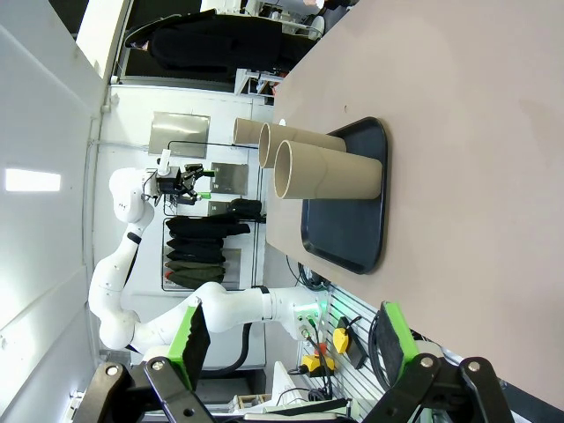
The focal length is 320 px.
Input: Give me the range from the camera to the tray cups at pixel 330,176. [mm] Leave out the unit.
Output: 446
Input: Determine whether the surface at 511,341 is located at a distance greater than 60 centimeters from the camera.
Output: No
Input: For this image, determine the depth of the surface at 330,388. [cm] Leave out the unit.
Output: 86.7
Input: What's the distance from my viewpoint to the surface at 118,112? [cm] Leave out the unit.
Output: 385.0
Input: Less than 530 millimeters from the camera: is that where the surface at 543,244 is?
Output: Yes
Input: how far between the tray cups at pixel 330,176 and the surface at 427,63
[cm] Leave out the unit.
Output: 21.5
